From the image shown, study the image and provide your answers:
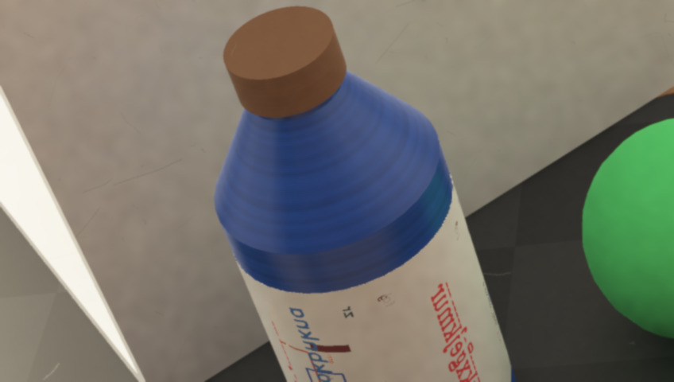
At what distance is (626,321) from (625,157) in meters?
0.064

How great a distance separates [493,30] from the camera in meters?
0.659

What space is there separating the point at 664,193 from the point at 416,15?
0.347 ft

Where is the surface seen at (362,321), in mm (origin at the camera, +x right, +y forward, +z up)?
(7, 556, -35)

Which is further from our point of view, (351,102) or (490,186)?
(490,186)

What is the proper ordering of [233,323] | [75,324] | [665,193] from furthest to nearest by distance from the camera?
[75,324]
[233,323]
[665,193]

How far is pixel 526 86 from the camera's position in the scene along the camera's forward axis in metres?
0.677

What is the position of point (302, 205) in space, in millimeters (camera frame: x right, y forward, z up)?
(-9, 538, -4)

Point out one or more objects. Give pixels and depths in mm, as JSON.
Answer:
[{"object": "bottle", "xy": [347, 219], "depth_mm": 537}]

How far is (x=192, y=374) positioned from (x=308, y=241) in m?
0.138

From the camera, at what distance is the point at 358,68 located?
0.638m

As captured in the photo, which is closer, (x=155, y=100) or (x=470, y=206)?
(x=155, y=100)

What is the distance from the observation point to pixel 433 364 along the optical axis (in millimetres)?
573

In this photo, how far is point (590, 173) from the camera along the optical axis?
0.692 m

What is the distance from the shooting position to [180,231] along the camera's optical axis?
2.077 ft

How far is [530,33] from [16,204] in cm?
20.7

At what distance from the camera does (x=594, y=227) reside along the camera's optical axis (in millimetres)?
598

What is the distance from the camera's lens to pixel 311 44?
0.529m
